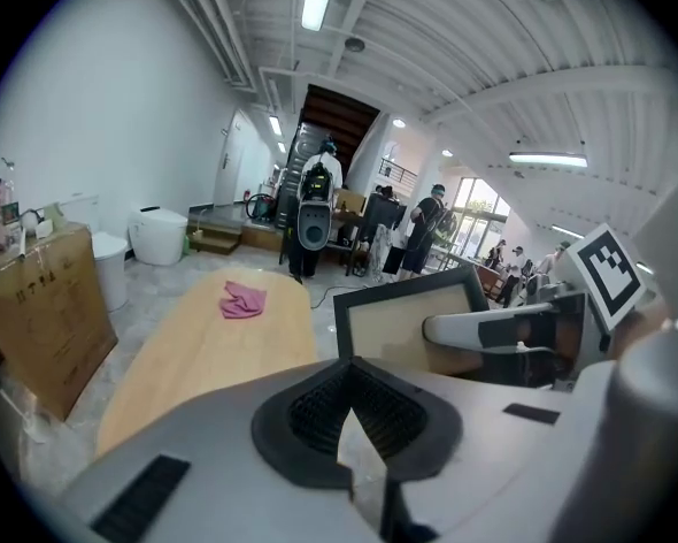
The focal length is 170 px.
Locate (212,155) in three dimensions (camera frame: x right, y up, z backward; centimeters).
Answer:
(-214.9, 193.7, -224.2)

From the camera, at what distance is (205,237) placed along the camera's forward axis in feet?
6.339

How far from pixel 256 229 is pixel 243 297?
2.041 meters

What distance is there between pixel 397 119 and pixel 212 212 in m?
3.461

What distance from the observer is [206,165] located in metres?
2.184

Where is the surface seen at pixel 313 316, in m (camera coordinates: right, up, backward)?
(-0.207, -0.362, -1.350)

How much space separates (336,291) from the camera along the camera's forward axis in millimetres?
1871

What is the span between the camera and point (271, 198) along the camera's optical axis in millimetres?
2879

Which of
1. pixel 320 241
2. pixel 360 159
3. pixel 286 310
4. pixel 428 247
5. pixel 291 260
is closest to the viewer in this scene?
pixel 286 310

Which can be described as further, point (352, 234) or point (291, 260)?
point (352, 234)

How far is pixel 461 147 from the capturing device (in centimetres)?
236.4

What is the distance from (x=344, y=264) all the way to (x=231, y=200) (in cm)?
322.4

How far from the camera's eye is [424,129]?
2.160 m

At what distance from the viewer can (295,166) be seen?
7.546 ft

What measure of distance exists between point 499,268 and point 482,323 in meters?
6.912

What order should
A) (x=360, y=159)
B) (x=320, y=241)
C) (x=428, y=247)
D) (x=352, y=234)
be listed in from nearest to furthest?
(x=320, y=241), (x=428, y=247), (x=352, y=234), (x=360, y=159)

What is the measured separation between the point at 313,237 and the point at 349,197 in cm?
115.7

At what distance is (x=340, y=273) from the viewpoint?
2438 millimetres

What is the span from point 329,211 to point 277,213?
132.7 cm

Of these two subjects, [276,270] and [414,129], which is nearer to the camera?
[276,270]

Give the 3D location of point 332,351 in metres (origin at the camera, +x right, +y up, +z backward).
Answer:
(-0.044, -0.522, -1.069)

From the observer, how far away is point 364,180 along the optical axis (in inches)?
107.32
